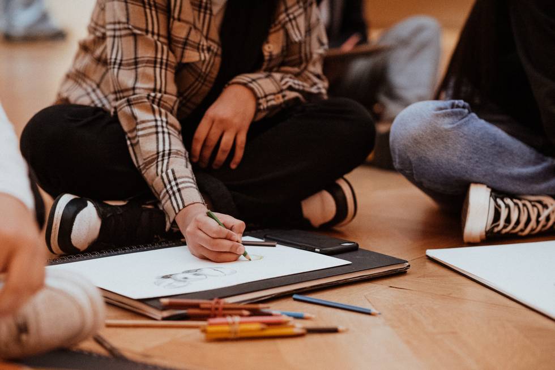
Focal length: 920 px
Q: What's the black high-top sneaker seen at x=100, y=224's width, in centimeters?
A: around 9 centimeters
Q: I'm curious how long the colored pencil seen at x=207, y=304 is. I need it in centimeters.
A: around 15 centimeters
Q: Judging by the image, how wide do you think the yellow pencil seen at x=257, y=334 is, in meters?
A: around 0.01 meters
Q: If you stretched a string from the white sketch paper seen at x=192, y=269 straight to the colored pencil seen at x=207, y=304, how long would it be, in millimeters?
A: around 179 millimeters
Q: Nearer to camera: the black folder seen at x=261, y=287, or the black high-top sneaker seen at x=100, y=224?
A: the black folder
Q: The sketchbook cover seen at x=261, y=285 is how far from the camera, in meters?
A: around 1.40 meters
